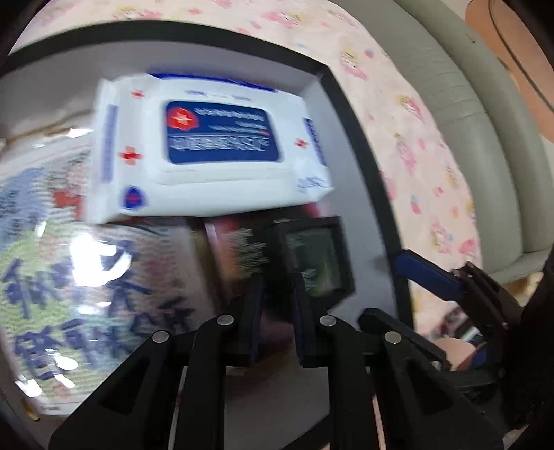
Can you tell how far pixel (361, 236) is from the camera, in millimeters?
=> About 177 millimeters.
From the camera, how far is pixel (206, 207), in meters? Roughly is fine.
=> About 0.12 meters.
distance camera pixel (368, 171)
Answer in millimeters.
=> About 161 millimeters.
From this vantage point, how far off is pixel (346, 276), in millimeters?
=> About 151 millimeters.
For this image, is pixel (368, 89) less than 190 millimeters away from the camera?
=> No.
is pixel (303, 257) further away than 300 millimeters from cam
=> No.
